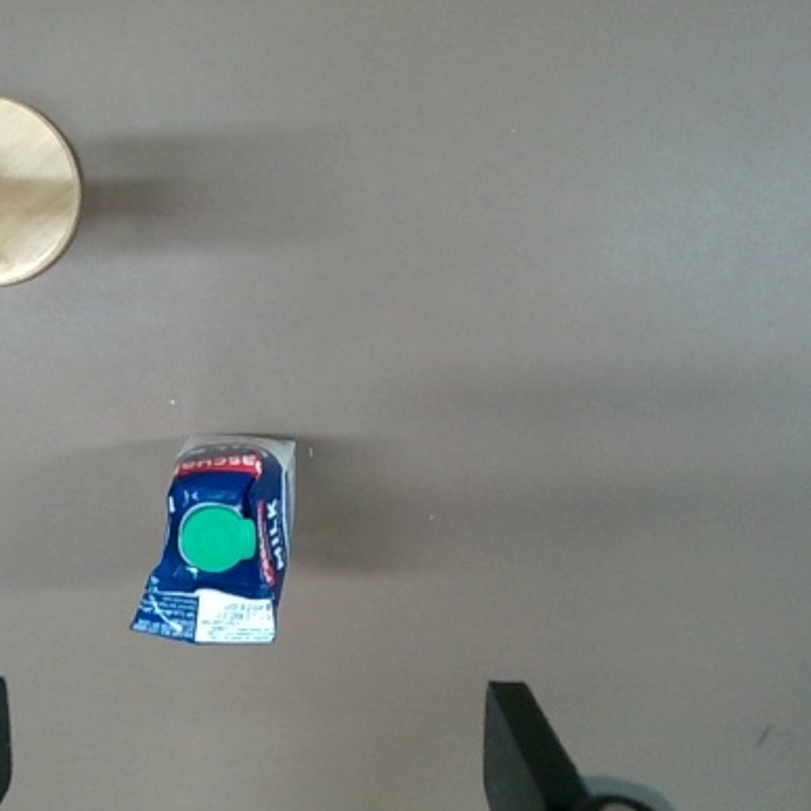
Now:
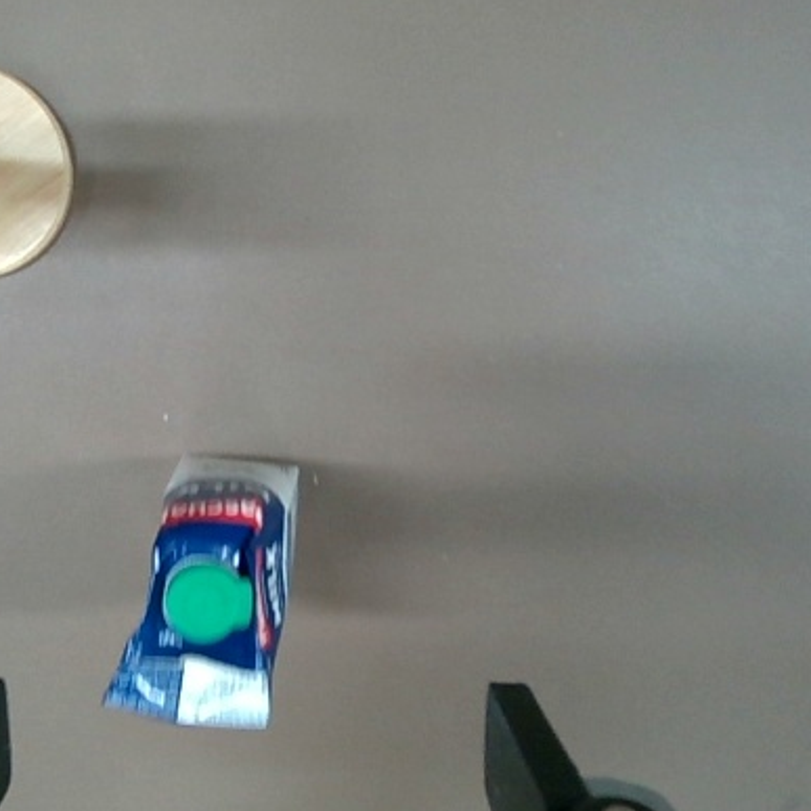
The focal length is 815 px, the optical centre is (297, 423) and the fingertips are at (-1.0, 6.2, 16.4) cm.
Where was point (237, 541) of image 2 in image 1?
[241, 488]
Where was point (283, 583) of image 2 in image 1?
[284, 536]
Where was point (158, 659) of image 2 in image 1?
[175, 594]
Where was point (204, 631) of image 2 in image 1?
[215, 562]
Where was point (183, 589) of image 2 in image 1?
[195, 528]
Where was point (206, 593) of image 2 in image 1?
[215, 530]
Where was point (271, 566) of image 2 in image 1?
[272, 518]
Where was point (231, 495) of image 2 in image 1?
[233, 453]
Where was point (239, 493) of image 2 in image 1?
[241, 451]
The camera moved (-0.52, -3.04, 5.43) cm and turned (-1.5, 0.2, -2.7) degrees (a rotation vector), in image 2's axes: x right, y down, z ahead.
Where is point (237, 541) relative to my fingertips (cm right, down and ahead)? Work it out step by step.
Same point in image 1: (241, 488)
Lens distortion: small
With the camera's turn undone = (241, 488) rotated by (1.5, -0.2, 2.7) degrees = (236, 464)
Disparity in y = 464 - 541 = -77 px
Pixels from centre = 464 - 423 = 41 px
Depth = (focal length * move down - pixels from centre * move ahead) / disparity = (815 * (-3.04) - 41 * 5.43) / (-77) = (-2477.6 - 222.63) / (-77) = -2700.23 / (-77) = 35.1 cm
Right of the camera = (x - centre x) * depth / focal length = (237 - 297) * 35.1 / 815 = -2.6 cm
Down from the camera = (y - centre y) * depth / focal length = (541 - 423) * 35.1 / 815 = 5.1 cm
Offset = (right, down, depth) - fingertips = (-2.6, 5.1, 35.1) - (-1.0, 6.2, 16.4) = (-1.6, -1.1, 18.7) cm
Between the fingers? no
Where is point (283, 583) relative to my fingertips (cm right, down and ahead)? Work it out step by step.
Same point in image 1: (284, 536)
Lens distortion: small
With the camera's turn undone = (284, 536) rotated by (1.5, -0.2, 2.7) degrees = (276, 514)
Disparity in y = 514 - 583 = -69 px
Pixels from centre = 514 - 423 = 91 px
Depth = (focal length * move down - pixels from centre * move ahead) / disparity = (815 * (-3.04) - 91 * 5.43) / (-69) = (-2477.6 - 494.13) / (-69) = -2971.73 / (-69) = 43.1 cm
Right of the camera = (x - centre x) * depth / focal length = (283 - 297) * 43.1 / 815 = -0.7 cm
Down from the camera = (y - centre y) * depth / focal length = (583 - 423) * 43.1 / 815 = 8.5 cm
Offset = (right, down, depth) - fingertips = (-0.7, 8.5, 43.1) - (-1.0, 6.2, 16.4) = (0.3, 2.3, 26.7) cm
Between the fingers? no
